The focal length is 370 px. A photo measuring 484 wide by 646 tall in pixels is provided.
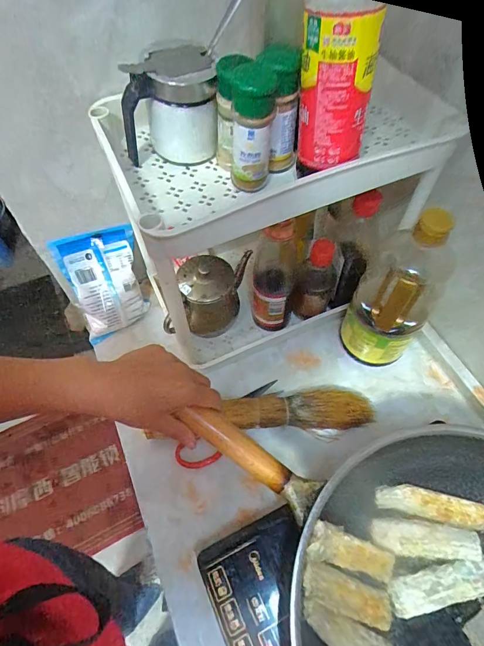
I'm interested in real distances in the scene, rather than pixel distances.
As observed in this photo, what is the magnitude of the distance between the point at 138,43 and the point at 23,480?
1249 millimetres

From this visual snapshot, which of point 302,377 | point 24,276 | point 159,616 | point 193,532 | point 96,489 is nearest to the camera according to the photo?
point 193,532

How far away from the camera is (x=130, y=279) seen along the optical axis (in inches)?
23.08

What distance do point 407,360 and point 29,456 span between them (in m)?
1.207

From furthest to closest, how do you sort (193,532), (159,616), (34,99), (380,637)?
(159,616) → (193,532) → (34,99) → (380,637)

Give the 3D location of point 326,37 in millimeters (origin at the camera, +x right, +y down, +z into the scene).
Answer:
(62, -210, 272)

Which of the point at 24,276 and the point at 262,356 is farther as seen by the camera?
the point at 24,276

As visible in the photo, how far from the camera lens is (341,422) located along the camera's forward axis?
49.4 centimetres

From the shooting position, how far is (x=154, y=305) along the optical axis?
2.073 ft

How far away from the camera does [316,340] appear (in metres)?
0.588

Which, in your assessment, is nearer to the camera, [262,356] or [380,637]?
[380,637]

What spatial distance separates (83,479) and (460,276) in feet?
3.903

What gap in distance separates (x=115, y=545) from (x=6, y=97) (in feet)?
3.692

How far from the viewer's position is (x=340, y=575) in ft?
1.155

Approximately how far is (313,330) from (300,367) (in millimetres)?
66

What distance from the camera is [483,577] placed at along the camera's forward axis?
1.213 ft

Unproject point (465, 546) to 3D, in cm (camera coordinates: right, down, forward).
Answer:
(23.3, 23.2, 38.6)

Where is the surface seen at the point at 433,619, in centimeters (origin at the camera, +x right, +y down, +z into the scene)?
(18.8, 29.1, 36.4)

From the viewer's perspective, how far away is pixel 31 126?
17.20 inches

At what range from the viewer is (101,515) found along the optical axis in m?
1.118

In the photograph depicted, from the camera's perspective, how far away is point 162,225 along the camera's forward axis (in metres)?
0.309

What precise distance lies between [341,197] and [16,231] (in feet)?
5.679

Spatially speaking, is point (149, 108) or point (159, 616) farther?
point (159, 616)
